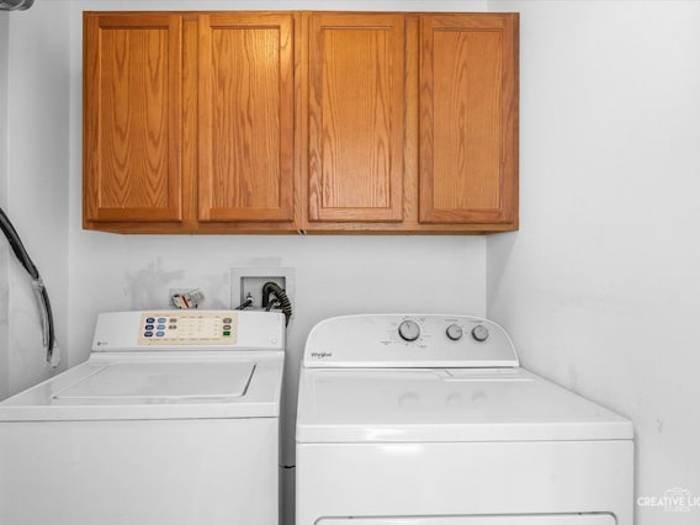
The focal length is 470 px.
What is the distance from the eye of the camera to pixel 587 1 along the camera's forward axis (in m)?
1.35

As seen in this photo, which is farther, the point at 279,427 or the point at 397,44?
the point at 397,44

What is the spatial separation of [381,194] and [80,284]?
137 centimetres

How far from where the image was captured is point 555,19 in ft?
5.00

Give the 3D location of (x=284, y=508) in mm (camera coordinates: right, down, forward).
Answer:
(-277, 1030, 1970)

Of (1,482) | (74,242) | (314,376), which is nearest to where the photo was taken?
(1,482)

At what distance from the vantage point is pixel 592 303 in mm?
1325

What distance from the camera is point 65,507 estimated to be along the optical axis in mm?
1145

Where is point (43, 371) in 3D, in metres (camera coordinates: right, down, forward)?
(-1.17, 0.42, 1.77)

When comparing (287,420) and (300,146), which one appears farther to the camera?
(287,420)

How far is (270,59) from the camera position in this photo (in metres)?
1.70

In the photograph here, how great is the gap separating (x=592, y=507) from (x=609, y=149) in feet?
2.89

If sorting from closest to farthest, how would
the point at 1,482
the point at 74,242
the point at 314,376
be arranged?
the point at 1,482 < the point at 314,376 < the point at 74,242

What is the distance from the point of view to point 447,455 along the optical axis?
3.61 ft

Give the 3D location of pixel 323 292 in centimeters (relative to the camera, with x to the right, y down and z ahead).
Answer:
(-12, 13, 211)

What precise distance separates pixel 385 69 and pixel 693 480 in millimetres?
1479

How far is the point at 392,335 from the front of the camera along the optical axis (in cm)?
179

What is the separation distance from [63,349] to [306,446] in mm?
1464

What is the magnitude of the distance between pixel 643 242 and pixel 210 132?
4.55ft

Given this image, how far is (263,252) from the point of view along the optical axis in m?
2.09

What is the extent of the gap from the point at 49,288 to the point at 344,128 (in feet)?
4.35

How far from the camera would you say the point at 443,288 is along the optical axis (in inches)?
84.5

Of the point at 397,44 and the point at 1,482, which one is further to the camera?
the point at 397,44
